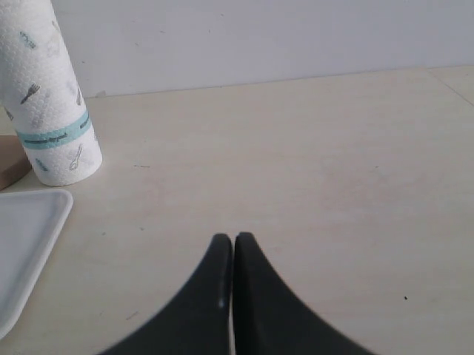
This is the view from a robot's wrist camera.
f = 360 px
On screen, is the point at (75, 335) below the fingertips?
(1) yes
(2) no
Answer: (1) yes
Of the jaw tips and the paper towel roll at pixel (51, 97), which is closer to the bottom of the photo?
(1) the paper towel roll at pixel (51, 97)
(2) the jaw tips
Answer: (2) the jaw tips
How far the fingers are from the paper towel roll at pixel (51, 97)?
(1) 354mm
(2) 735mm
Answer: (1) 354mm
